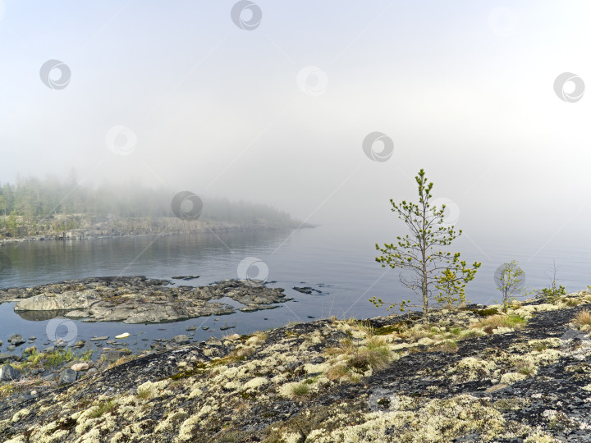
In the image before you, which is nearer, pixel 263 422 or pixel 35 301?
pixel 263 422

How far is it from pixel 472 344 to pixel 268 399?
659 centimetres

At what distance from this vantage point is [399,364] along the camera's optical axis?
30.1ft

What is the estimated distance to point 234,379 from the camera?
999 cm

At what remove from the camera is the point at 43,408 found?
11207 millimetres

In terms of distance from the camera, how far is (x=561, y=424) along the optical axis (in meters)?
4.52

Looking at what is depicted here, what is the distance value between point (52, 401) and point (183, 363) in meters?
4.73

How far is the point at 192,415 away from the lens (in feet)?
26.8

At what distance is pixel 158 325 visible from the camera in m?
46.7

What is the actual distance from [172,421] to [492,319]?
12585 millimetres

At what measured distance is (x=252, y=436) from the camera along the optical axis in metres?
6.64

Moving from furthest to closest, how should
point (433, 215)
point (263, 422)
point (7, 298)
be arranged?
1. point (7, 298)
2. point (433, 215)
3. point (263, 422)

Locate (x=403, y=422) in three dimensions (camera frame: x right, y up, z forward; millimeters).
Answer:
(1991, -3707, 5635)

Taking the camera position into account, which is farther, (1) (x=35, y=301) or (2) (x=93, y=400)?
(1) (x=35, y=301)

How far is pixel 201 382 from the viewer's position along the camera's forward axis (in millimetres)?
10118

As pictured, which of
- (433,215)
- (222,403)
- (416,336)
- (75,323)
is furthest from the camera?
(75,323)

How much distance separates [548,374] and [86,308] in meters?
62.6

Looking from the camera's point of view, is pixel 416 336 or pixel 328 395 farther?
pixel 416 336

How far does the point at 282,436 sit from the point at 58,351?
126ft

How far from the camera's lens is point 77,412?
9.96 m

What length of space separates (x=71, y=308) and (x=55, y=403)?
51.8 metres

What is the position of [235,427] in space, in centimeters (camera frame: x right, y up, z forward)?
(-139, -484, 724)

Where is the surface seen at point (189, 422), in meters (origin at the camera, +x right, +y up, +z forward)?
(-2.67, -5.09, 7.79)
